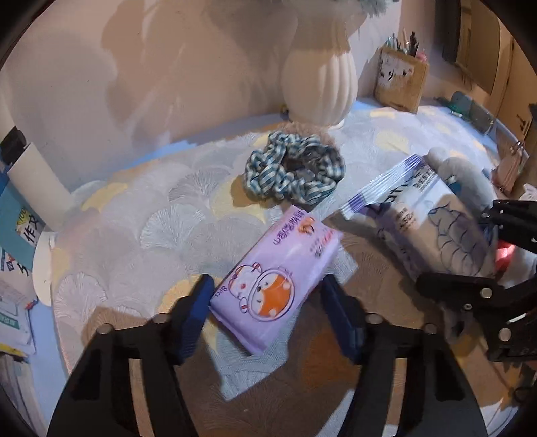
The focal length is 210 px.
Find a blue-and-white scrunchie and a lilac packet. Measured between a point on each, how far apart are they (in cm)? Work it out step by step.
Blue-and-white scrunchie: pixel (318, 166), depth ≈ 13.5 cm
Lilac packet: pixel (256, 299), depth ≈ 9.5 cm
Gap across the image ≈ 8.6 cm
Depth gap = 13.5 - 9.5 = 4.0 cm
Straight-line distance = √(gap across the image² + depth gap²) = √(8.6² + 4.0²) = 9.5 cm
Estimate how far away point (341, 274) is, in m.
0.120
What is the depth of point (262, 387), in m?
0.084
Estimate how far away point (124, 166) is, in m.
0.217
